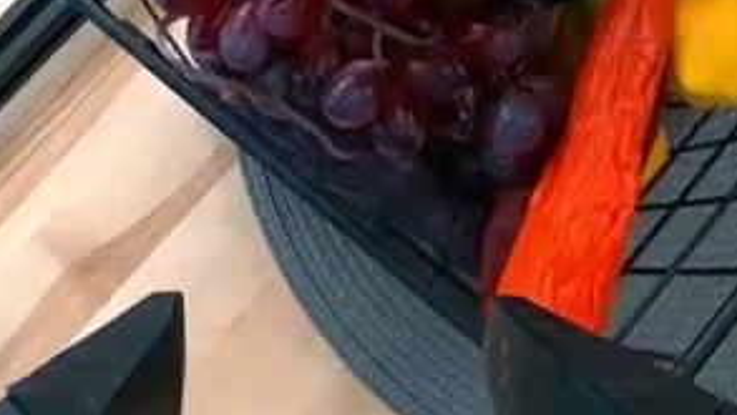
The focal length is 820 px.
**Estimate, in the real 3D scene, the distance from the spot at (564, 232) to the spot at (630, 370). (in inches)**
6.0 in

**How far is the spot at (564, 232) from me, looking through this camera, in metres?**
0.235 m

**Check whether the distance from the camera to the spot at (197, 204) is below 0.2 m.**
Nope

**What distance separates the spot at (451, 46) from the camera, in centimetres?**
24.2 cm

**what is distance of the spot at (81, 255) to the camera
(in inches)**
12.8 in

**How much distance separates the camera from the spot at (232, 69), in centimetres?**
23.8 cm

